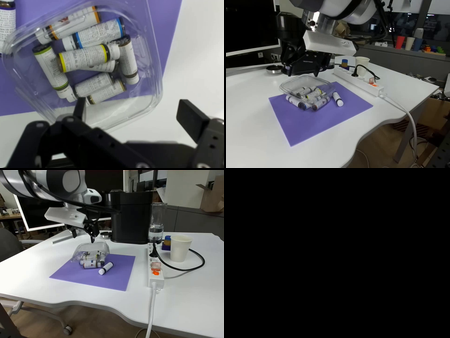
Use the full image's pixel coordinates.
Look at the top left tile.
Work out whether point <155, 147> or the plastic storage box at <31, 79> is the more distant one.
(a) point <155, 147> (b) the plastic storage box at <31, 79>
b

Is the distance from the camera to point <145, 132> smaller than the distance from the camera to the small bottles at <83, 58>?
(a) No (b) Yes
a

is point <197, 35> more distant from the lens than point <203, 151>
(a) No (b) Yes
b

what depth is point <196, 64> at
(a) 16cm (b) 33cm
b

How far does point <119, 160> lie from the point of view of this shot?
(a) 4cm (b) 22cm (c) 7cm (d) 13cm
c

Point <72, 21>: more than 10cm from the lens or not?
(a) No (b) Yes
b

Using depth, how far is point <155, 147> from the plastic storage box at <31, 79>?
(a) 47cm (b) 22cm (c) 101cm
b

